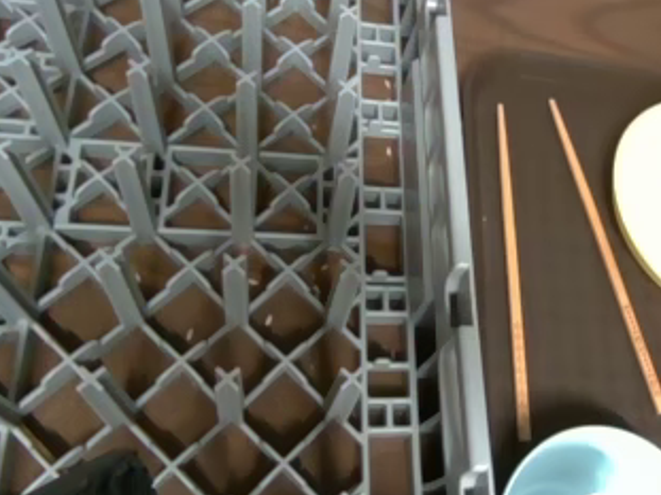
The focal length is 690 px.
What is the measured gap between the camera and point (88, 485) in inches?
3.66

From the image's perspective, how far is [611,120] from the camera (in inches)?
19.54

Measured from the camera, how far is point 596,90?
0.506m

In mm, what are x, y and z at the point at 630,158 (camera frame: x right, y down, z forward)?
(216, -65, 470)

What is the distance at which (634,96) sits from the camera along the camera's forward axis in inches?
19.97

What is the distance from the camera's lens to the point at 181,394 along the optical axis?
383 mm

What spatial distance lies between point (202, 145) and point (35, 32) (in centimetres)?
12.4

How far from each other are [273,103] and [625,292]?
263mm

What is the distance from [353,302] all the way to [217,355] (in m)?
0.078

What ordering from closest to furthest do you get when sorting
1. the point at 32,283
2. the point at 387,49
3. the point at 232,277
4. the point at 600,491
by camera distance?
1. the point at 232,277
2. the point at 600,491
3. the point at 32,283
4. the point at 387,49

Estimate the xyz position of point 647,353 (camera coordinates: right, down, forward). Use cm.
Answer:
(20.4, 6.9, 41.8)

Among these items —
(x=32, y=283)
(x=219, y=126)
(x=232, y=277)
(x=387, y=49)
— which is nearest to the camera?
(x=232, y=277)

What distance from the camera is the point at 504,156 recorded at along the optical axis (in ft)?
1.546

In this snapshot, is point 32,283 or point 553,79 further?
point 553,79

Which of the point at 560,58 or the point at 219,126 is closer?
the point at 219,126

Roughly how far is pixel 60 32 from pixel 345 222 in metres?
0.204

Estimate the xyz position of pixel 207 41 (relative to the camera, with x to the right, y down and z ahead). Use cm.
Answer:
(-7.7, -13.3, 46.8)

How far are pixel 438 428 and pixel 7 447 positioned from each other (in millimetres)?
209

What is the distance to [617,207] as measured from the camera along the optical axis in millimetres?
451

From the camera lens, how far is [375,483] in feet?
1.207

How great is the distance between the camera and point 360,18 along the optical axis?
501 millimetres

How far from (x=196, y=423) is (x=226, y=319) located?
0.058 meters

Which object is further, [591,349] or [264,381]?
[591,349]
